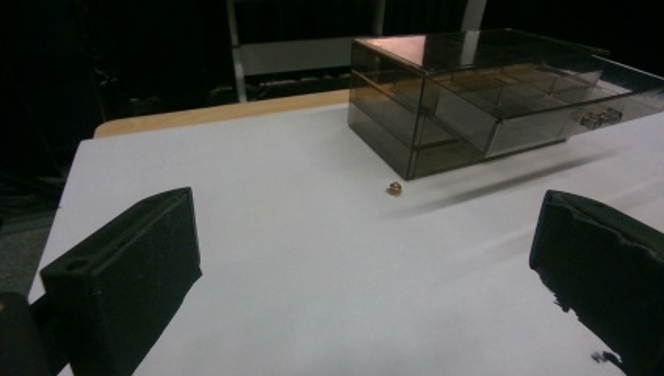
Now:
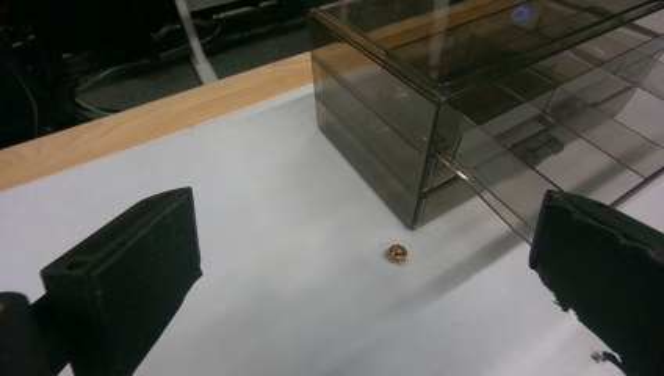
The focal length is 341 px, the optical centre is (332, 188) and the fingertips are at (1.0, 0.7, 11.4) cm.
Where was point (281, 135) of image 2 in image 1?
[320, 127]
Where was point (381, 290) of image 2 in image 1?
[380, 207]
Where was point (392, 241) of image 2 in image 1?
[391, 182]
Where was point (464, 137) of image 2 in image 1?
[442, 99]
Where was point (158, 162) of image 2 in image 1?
[232, 131]
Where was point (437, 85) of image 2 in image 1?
[426, 68]
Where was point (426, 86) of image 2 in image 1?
[419, 69]
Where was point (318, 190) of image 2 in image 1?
[343, 156]
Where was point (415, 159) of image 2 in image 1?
[411, 119]
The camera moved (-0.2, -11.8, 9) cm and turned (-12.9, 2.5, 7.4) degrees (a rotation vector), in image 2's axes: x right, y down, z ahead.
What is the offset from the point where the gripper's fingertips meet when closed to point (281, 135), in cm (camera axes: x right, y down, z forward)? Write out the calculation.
In image 1: (320, 127)
Lens distortion: small
With the camera's turn undone = (320, 127) rotated by (12.9, -2.5, -7.4) degrees = (290, 46)
Disparity in y = 46 - 135 = -89 px
Pixels from centre = 46 - 188 = -142 px
Depth = (focal length * move down - pixels from centre * move ahead) / disparity = (341 * (-11.8) - (-142) * 9) / (-89) = (-4023.8 - (-1278)) / (-89) = -2745.8 / (-89) = 30.9 cm
Right of the camera = (x - centre x) * depth / focal length = (281 - 332) * 30.9 / 341 = -4.6 cm
Down from the camera = (y - centre y) * depth / focal length = (135 - 188) * 30.9 / 341 = -4.8 cm
Offset = (right, down, depth) - fingertips = (-4.6, -4.8, 30.9) - (1.0, 0.7, 11.4) = (-5.6, -5.5, 19.5) cm
If I closed now, would that point be between the fingertips? no
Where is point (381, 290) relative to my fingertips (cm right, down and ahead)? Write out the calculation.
In image 1: (380, 207)
Lens distortion: small
With the camera's turn undone = (380, 207) rotated by (12.9, -2.5, -7.4) degrees = (363, 124)
Disparity in y = 124 - 290 = -166 px
Pixels from centre = 124 - 188 = -64 px
Depth = (focal length * move down - pixels from centre * move ahead) / disparity = (341 * (-11.8) - (-64) * 9) / (-166) = (-4023.8 - (-576)) / (-166) = -3447.8 / (-166) = 20.8 cm
Right of the camera = (x - centre x) * depth / focal length = (381 - 332) * 20.8 / 341 = 3.0 cm
Down from the camera = (y - centre y) * depth / focal length = (290 - 188) * 20.8 / 341 = 6.2 cm
Offset = (right, down, depth) - fingertips = (3.0, 6.2, 20.8) - (1.0, 0.7, 11.4) = (2.0, 5.5, 9.4) cm
If I closed now, would that point be between the fingertips? no
